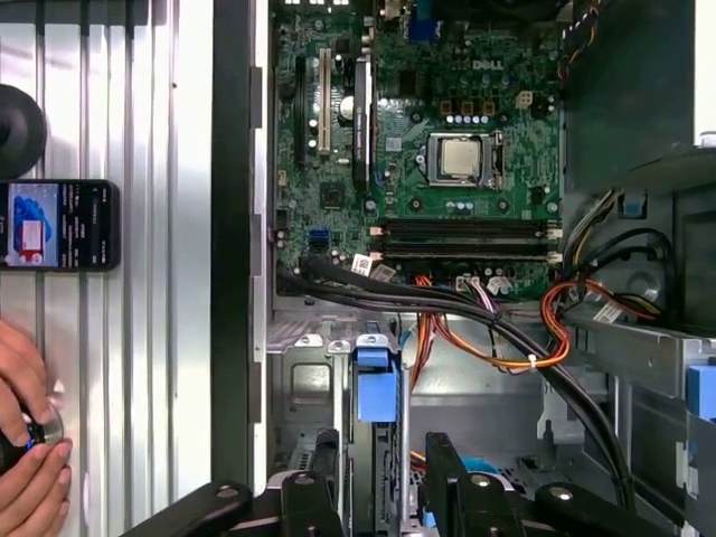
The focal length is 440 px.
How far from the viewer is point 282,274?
354 mm

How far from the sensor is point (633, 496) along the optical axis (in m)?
0.259

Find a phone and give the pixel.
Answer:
[56,224]

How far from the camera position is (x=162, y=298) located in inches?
15.52

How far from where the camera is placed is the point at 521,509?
0.104 meters

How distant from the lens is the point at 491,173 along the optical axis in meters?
0.375

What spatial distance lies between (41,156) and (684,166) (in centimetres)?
50.5

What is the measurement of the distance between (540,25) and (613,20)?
7.2 centimetres

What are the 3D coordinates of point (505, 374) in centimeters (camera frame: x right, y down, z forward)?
(13.2, 9.0, 39.7)

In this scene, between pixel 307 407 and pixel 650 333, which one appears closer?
pixel 650 333

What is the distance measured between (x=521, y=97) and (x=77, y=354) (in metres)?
0.448

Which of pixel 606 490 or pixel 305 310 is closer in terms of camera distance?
pixel 606 490

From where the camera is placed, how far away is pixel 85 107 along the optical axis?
1.284 feet

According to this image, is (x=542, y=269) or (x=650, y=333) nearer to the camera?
(x=650, y=333)

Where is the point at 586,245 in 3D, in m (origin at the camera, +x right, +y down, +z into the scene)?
(0.200, -0.025, 0.386)

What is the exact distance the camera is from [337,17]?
37.4 cm

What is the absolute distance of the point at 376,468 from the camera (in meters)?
0.243

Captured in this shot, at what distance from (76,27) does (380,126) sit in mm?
287
